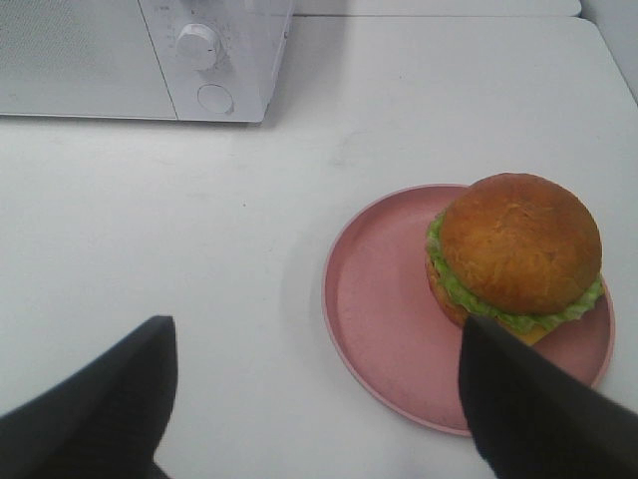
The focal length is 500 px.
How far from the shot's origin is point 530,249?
30.5 cm

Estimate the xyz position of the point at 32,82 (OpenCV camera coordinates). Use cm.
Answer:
(-29.3, -14.0, 51.3)

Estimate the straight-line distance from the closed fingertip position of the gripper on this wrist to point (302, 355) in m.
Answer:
0.263

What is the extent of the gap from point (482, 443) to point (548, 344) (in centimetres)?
29.0

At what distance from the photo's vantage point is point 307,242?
0.441 m

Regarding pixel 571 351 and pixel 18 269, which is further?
pixel 18 269

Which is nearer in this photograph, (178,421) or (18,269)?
(178,421)

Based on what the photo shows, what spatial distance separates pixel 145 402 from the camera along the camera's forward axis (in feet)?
0.323

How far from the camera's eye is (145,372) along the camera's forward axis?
0.320 ft

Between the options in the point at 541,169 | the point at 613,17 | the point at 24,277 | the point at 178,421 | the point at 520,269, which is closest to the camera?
the point at 520,269

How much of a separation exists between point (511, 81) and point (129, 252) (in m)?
0.456

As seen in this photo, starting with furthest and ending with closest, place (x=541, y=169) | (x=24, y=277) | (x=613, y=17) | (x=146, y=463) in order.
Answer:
1. (x=613, y=17)
2. (x=541, y=169)
3. (x=24, y=277)
4. (x=146, y=463)

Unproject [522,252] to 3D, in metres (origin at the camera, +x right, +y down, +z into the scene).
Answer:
(0.125, 0.020, 0.307)

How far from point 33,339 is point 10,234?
0.403 feet

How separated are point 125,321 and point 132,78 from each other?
0.805 ft

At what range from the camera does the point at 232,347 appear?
38.0 centimetres

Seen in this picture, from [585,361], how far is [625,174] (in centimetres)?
22.2

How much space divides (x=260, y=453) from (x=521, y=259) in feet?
0.687

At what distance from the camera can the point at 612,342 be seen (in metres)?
0.344

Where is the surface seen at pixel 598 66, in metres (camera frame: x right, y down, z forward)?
(0.330, -0.181, 0.594)

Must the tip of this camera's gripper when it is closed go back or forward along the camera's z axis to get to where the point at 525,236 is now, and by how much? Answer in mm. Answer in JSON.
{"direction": "forward", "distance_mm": 187}

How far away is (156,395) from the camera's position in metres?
0.104

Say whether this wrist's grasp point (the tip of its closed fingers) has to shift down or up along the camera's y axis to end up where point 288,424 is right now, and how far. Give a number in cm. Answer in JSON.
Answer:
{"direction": "down", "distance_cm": 10.9}

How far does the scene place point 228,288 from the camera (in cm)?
41.4

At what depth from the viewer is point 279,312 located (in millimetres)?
398

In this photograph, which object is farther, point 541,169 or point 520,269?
point 541,169

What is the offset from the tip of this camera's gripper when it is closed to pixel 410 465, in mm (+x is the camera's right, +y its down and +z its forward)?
(58, 126, 202)
